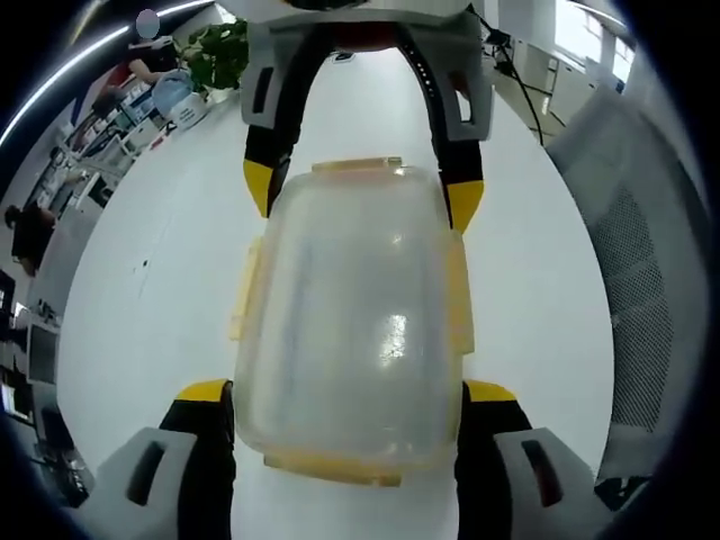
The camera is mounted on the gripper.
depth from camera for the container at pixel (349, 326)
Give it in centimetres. About 14.4 centimetres
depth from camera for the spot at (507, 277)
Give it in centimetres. About 17.1 centimetres
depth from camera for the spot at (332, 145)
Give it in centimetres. About 27.9 centimetres
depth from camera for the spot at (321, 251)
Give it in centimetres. About 16.7 centimetres
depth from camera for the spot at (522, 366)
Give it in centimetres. About 13.9 centimetres
